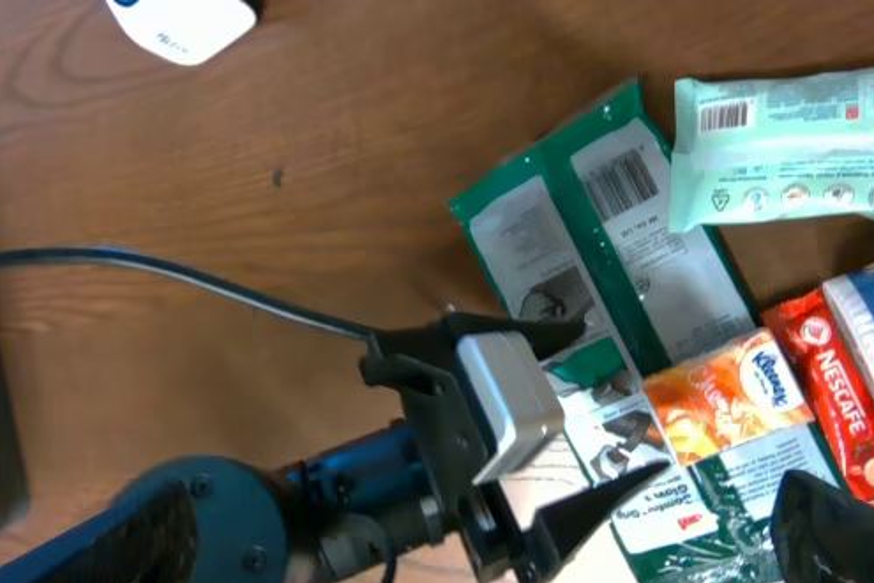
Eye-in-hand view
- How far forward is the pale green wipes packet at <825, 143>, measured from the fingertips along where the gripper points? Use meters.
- 0.220 m
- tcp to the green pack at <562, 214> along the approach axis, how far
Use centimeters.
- 27.4 cm
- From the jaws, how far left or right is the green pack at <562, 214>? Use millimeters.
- right: 53 mm
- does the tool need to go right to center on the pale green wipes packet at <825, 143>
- yes
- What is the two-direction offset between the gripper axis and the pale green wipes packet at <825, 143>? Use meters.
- right: 0.173 m and up: 0.031 m
